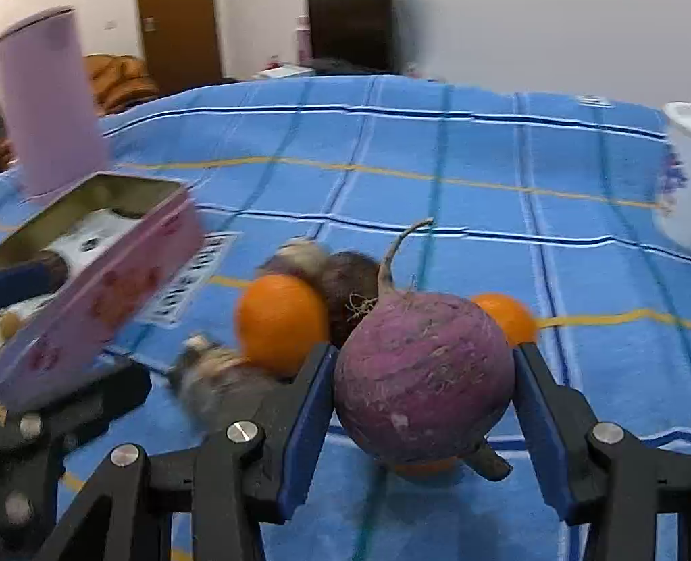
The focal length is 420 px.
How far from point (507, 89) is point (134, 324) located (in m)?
1.485

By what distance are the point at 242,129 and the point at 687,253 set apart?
43.2cm

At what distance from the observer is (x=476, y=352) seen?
95 millimetres

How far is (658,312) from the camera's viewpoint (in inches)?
7.07

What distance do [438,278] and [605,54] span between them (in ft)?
3.933

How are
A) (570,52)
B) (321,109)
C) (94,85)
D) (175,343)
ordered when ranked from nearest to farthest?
(175,343) < (321,109) < (570,52) < (94,85)

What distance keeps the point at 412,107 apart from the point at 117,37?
4.286 meters

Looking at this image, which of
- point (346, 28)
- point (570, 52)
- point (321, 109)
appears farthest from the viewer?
point (346, 28)

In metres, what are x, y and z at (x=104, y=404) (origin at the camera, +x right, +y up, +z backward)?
(-0.074, -0.038, -0.106)

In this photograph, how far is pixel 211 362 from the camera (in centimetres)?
16.3

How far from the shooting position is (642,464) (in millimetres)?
56

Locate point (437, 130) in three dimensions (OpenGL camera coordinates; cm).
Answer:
(8.3, 13.9, -36.0)

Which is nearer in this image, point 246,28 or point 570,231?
point 570,231

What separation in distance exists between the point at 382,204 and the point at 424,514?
228mm

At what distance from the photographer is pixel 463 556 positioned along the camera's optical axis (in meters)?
0.119

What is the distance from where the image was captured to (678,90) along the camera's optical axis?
780 mm

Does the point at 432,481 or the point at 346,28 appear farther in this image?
the point at 346,28

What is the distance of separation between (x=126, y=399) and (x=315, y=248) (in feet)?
0.443

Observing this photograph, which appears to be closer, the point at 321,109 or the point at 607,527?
the point at 607,527

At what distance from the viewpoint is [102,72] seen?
293.3cm

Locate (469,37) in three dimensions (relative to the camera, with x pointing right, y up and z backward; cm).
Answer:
(44.7, 93.7, -134.8)

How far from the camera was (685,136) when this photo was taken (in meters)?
0.196

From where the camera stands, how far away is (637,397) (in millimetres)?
147
